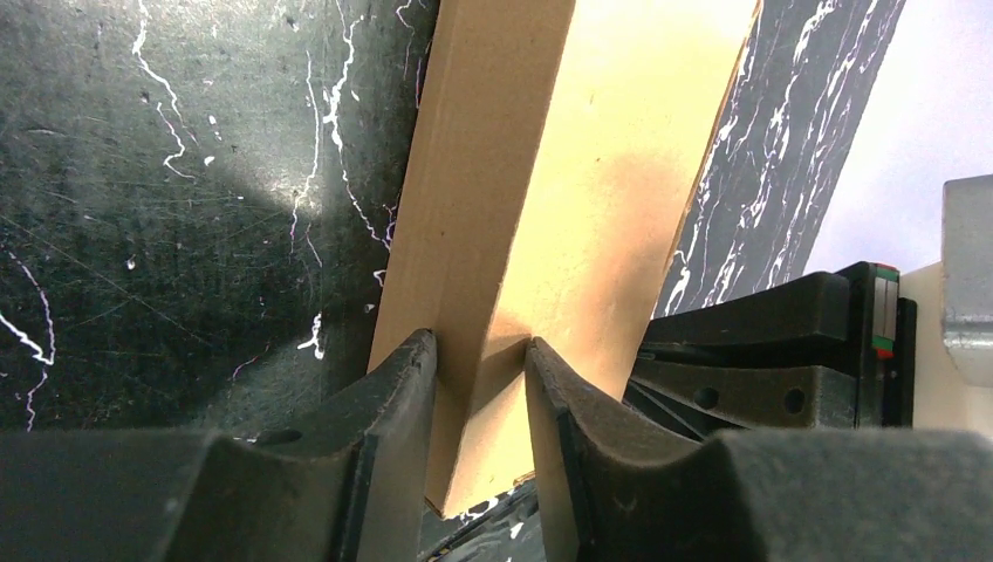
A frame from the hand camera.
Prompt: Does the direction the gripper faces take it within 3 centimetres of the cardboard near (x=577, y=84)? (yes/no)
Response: no

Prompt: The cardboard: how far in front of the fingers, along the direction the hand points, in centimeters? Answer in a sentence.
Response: The cardboard is 2.9 centimetres ahead.

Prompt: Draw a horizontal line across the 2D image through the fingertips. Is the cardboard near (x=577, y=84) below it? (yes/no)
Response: No.

